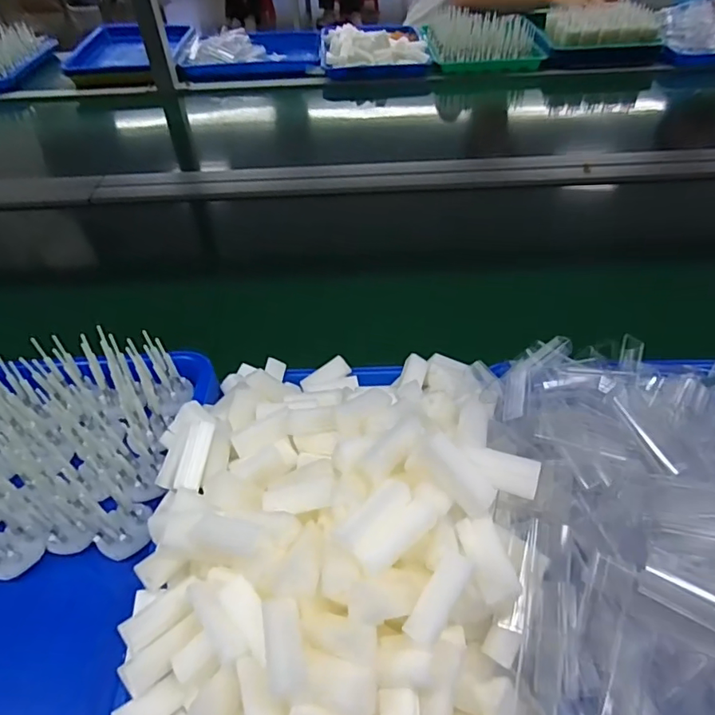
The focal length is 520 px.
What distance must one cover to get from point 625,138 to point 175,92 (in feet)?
5.598

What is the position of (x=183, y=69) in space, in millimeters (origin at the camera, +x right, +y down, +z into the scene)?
(-407, -676, 1208)

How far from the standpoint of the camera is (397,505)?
0.276 m

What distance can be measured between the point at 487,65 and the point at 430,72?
0.430 ft

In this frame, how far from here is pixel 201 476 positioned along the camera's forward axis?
0.335 metres

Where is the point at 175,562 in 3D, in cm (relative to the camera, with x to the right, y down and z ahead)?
(-10.5, 11.8, 29.6)

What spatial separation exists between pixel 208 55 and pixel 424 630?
1409 millimetres

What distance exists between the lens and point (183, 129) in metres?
1.241

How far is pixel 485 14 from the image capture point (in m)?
1.321

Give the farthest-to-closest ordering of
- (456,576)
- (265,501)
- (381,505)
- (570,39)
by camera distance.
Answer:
(570,39) > (265,501) > (381,505) > (456,576)

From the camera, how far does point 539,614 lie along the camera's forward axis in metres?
0.274

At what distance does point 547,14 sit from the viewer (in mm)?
1277

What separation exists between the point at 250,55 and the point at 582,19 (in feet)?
2.567

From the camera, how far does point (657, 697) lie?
0.897ft

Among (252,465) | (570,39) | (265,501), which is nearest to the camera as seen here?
(265,501)

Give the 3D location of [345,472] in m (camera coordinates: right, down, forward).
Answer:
(-0.007, 0.067, 0.302)

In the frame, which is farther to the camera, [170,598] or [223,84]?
[223,84]

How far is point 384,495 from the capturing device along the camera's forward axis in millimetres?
279

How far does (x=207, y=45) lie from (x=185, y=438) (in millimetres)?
1270

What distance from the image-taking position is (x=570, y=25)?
46.14 inches

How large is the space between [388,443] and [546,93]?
4.228ft

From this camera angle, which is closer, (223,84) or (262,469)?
(262,469)

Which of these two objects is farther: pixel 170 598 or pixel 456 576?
pixel 170 598
